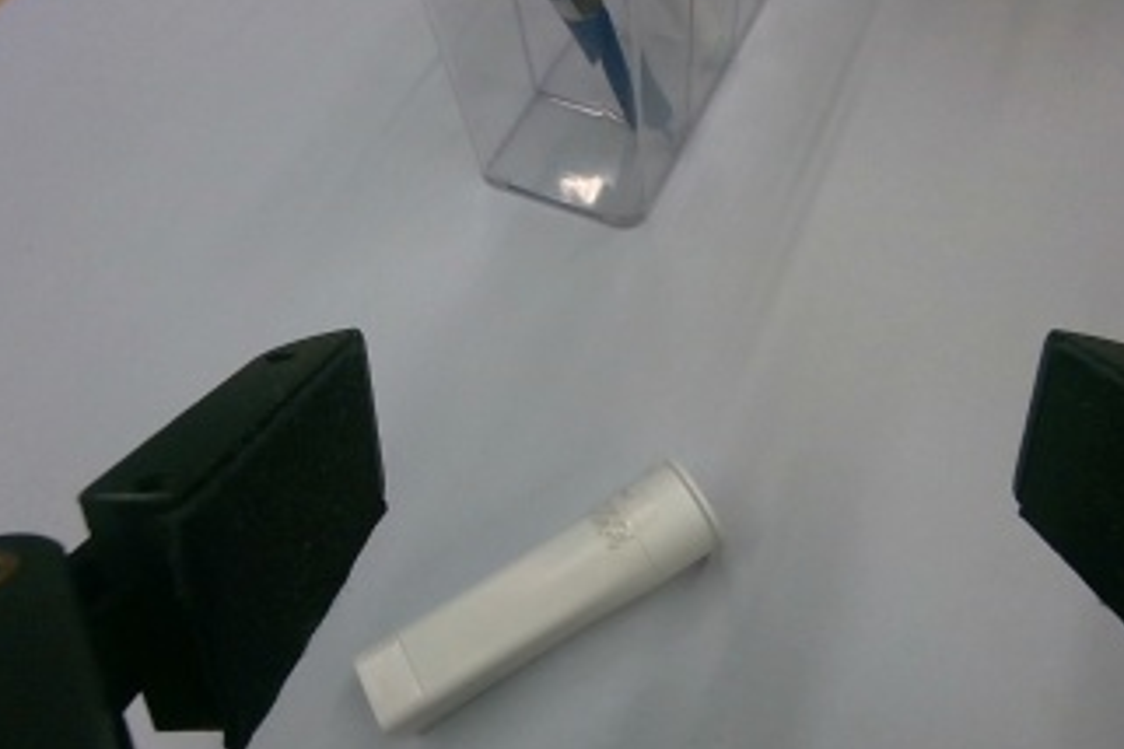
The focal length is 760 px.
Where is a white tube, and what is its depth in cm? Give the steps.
Location: (635, 544)
Endpoints: (372, 705), (701, 500)
Size in pixels = √((701 - 372)² + (705 - 500)²) = 388 px
Physical size ≈ 8.7 cm
Depth = focal length · physical size / size in pixels = 760 · 8.7 / 388 = 17.0 cm
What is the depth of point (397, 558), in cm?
20.1
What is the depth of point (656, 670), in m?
0.186
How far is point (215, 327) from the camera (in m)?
0.236
